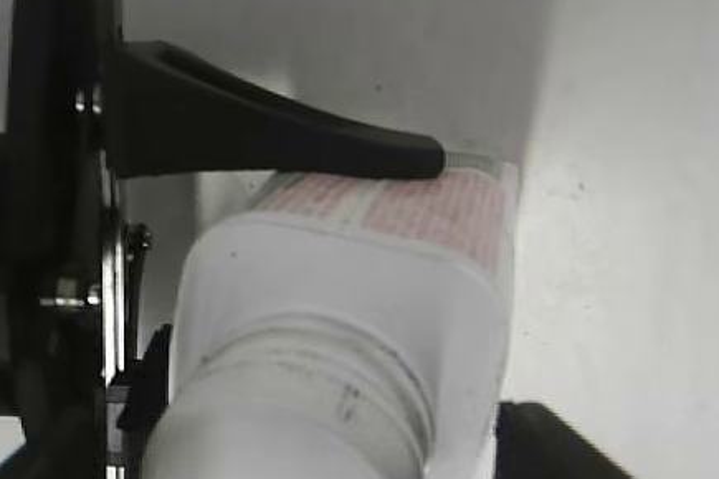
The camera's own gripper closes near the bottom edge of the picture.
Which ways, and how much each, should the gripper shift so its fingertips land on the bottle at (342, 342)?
Move 0.6 cm to the right, 2.0 cm up and 0.1 cm forward.
